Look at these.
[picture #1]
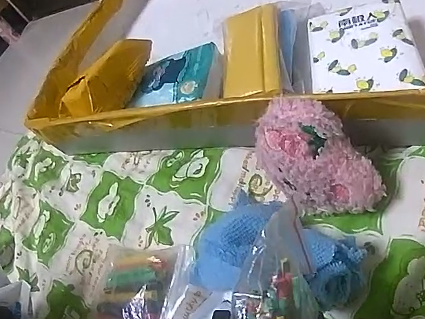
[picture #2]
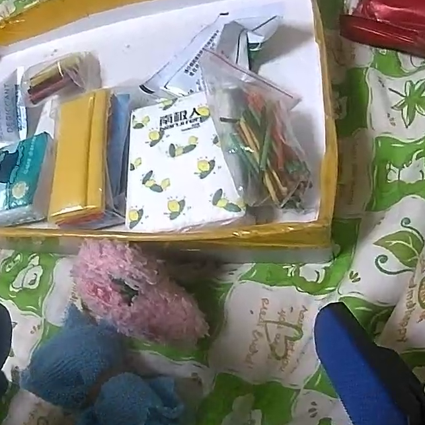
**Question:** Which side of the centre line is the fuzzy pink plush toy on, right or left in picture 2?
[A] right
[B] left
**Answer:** [B]

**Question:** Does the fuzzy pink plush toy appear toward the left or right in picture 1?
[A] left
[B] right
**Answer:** [B]

